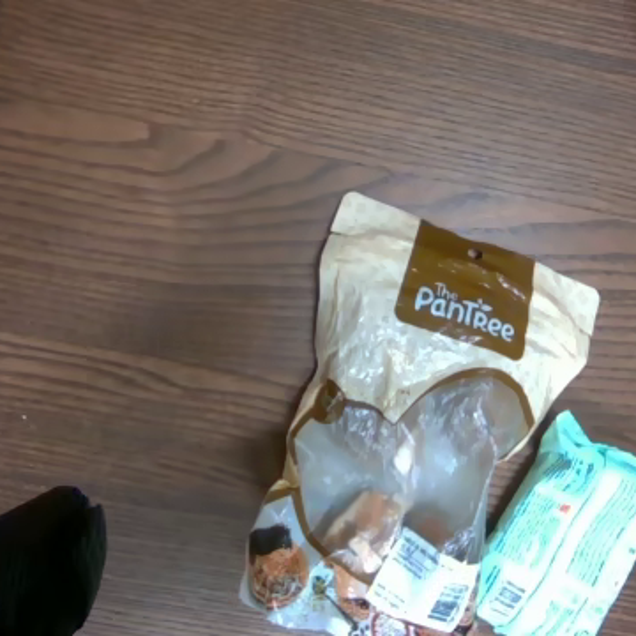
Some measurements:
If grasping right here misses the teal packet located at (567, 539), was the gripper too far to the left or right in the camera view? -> Left
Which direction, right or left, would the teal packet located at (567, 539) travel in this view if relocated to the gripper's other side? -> Left
